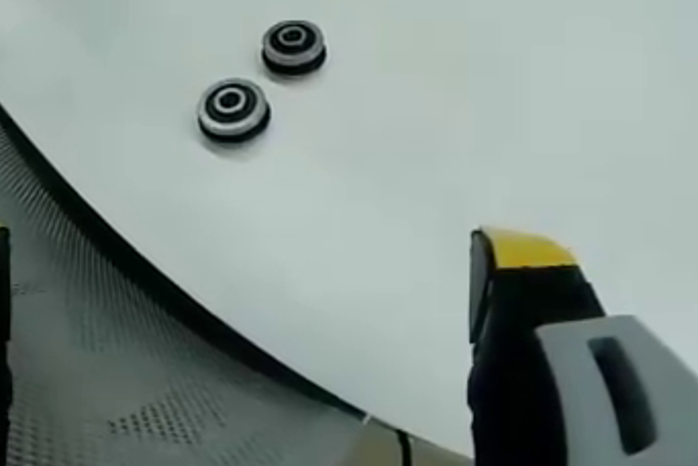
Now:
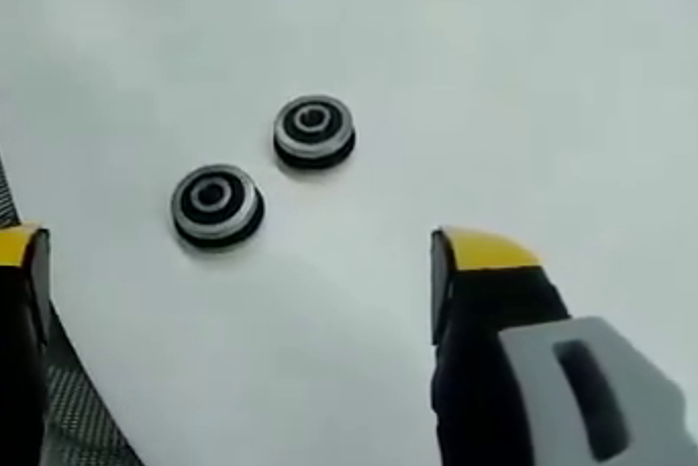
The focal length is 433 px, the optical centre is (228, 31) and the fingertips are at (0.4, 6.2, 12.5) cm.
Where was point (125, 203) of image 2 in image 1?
[149, 124]
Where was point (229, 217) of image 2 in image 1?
[246, 117]
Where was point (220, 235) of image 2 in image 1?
[239, 131]
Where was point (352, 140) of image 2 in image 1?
[324, 51]
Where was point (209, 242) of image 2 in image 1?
[231, 137]
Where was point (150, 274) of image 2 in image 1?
[188, 174]
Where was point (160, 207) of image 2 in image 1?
[185, 115]
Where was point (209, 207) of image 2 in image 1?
[229, 110]
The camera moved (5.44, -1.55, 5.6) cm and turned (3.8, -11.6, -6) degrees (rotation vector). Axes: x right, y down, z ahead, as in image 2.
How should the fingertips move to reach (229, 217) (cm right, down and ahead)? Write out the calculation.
Match in image 1: (246, 117)
Lens distortion: small
With the camera's turn undone = (246, 117) rotated by (-3.8, 11.6, 6) degrees = (325, 156)
Disparity in x = 325 - 229 = 96 px
Pixels from centre = 325 - 228 = 97 px
Depth = (focal length * move right - pixels from centre * move ahead) / disparity = (433 * 5.44 - 97 * 5.6) / 96 = (2355.52 - 543.2) / 96 = 1812.32 / 96 = 18.9 cm
Right of the camera: about 0.0 cm
Down from the camera: about 8.7 cm
Offset = (right, down, depth) - fingertips = (0.0, 8.7, 18.9) - (0.4, 6.2, 12.5) = (-0.4, 2.5, 6.4) cm
Between the fingers? no
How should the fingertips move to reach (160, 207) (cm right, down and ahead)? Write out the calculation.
Match in image 1: (185, 115)
Lens distortion: small
With the camera's turn undone = (185, 115) rotated by (-3.8, 11.6, 6) degrees = (263, 145)
Disparity in x = 263 - 160 = 103 px
Pixels from centre = 263 - 228 = 35 px
Depth = (focal length * move right - pixels from centre * move ahead) / disparity = (433 * 5.44 - 35 * 5.6) / 103 = (2355.52 - 196) / 103 = 2159.52 / 103 = 21.0 cm
Right of the camera: about -3.6 cm
Down from the camera: about 9.1 cm
Offset = (right, down, depth) - fingertips = (-3.6, 9.1, 21.0) - (0.4, 6.2, 12.5) = (-4.0, 2.9, 8.5) cm
Between the fingers? no
